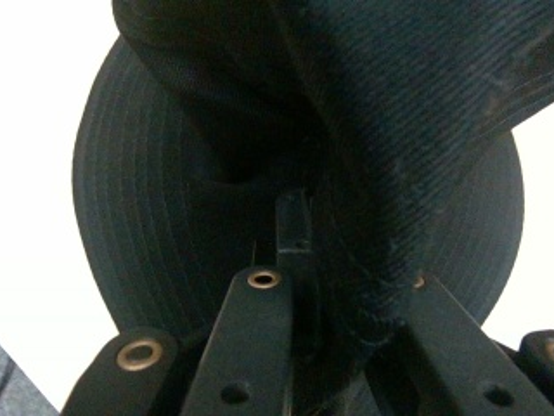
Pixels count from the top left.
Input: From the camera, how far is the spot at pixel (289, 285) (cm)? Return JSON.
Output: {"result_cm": 7}
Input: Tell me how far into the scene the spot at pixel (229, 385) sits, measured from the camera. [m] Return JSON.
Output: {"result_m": 0.05}
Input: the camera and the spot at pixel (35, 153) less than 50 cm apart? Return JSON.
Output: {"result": true}
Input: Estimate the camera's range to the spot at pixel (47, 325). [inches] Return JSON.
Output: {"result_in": 8}
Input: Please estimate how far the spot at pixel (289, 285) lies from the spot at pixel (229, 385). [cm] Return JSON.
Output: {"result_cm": 3}
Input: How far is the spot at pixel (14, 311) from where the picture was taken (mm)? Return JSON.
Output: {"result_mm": 208}
